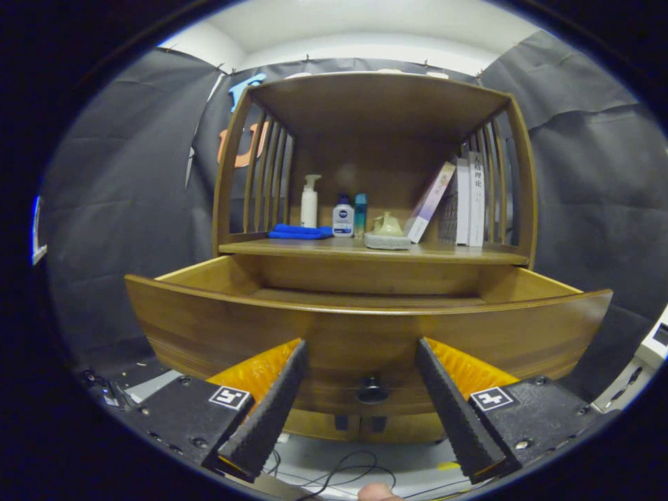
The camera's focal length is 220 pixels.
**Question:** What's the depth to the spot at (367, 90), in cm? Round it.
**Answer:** ~34 centimetres

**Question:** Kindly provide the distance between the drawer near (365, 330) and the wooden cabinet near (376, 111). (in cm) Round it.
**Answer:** ~55 centimetres

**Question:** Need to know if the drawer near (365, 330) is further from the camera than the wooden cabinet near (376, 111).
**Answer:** nope

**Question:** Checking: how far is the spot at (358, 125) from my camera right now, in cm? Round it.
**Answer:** ~53 centimetres

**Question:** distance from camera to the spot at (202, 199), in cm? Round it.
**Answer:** ~102 centimetres

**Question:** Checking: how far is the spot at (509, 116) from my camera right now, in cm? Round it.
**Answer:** ~25 centimetres

